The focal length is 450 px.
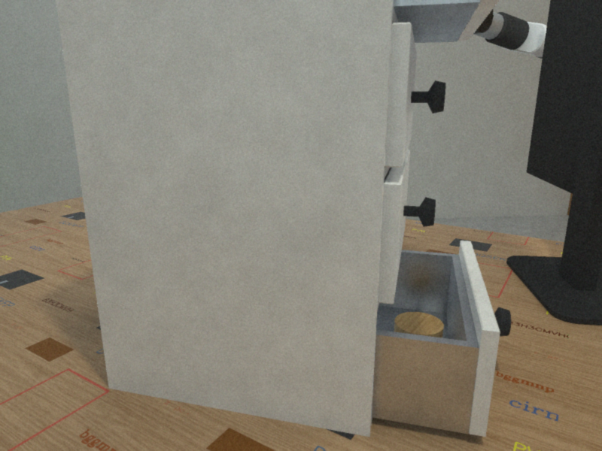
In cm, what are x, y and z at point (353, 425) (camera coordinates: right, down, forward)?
(4.2, 16.0, 35.9)

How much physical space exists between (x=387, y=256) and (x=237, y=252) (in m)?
0.113

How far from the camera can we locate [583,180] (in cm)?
59.5

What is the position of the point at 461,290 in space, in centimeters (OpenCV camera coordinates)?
(15.3, 6.2, 42.7)

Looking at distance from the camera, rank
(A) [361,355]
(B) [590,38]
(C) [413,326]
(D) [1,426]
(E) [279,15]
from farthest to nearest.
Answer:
(B) [590,38] → (C) [413,326] → (D) [1,426] → (A) [361,355] → (E) [279,15]

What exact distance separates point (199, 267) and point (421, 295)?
296 millimetres

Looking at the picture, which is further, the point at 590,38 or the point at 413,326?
the point at 590,38

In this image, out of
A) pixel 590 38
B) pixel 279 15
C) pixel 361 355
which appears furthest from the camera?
pixel 590 38

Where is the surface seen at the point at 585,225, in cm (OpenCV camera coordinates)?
(37.2, 0.0, 58.5)

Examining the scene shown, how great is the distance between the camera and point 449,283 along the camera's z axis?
1.722ft

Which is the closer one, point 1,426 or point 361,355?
point 361,355

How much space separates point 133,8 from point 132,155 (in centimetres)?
10.4

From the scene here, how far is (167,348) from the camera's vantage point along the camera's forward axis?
38.6 centimetres

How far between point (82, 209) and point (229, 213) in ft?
2.893

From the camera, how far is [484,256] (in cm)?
76.1

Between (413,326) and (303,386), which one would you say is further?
(413,326)

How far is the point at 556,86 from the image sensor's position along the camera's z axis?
2.464 feet

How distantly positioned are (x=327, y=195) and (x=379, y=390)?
0.167 m

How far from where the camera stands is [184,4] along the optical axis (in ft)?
0.993

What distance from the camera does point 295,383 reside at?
362 millimetres

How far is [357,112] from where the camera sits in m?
0.293

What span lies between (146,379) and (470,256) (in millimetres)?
339

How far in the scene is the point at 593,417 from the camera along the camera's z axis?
37.9 cm
